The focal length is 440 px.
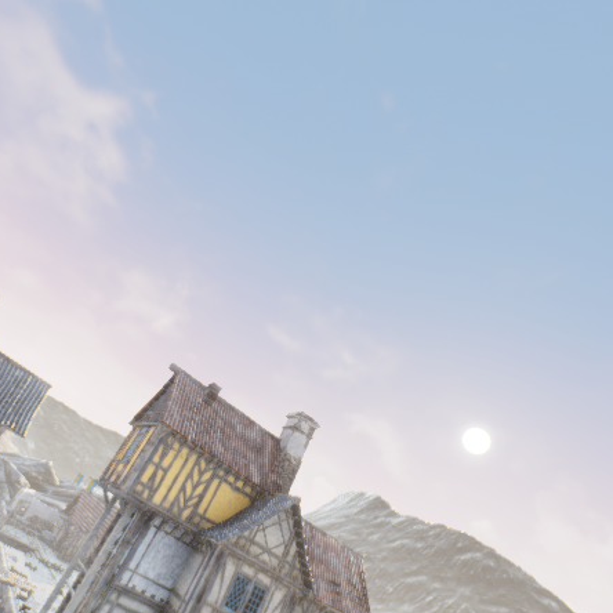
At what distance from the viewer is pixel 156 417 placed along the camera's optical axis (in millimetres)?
19685

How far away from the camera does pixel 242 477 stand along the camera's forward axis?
19350 millimetres

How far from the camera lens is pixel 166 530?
17702 mm

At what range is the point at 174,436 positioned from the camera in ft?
59.4

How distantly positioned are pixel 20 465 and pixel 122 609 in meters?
50.6

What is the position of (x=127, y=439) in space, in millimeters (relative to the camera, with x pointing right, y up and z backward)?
(-8667, -6555, -20216)

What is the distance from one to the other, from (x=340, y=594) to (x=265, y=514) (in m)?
6.46

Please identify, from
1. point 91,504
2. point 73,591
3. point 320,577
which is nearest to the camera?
point 73,591

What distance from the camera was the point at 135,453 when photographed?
18.1 m

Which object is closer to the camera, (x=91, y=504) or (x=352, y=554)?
(x=352, y=554)

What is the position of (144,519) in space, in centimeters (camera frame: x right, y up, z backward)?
(-686, -907, -1747)

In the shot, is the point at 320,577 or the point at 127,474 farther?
the point at 320,577

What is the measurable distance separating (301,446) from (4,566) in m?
21.4

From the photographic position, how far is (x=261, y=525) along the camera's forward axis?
58.8 feet

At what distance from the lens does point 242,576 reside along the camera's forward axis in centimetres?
1686

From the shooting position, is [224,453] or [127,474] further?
[224,453]

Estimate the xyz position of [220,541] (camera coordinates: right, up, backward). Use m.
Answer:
(-3.37, -9.17, -16.21)

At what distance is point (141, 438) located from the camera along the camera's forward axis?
18.8 m

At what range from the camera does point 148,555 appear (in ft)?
56.0

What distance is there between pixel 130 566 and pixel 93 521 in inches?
1206

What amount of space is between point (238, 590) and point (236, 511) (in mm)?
3295

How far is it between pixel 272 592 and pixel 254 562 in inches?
58.0

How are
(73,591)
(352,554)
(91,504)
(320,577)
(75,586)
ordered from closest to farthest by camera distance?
1. (73,591)
2. (75,586)
3. (320,577)
4. (352,554)
5. (91,504)
